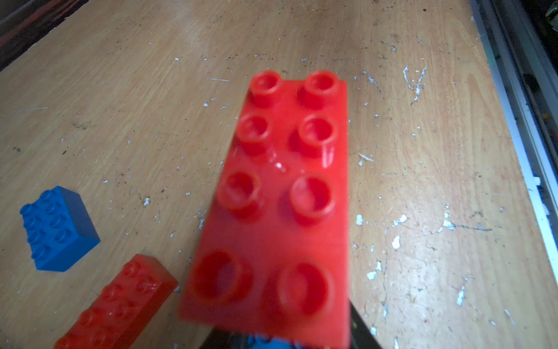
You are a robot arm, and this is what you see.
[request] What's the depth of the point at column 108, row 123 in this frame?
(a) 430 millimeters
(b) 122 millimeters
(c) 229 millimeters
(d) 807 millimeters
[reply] (c)
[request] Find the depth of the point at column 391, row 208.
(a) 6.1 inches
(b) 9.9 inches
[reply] (a)
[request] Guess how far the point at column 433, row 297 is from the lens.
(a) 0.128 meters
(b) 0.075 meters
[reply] (a)
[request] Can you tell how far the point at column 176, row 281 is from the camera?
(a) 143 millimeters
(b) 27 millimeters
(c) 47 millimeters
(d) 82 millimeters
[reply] (a)
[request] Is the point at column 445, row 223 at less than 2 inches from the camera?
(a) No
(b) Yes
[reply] (a)
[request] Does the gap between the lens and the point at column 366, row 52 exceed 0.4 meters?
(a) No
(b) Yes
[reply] (a)
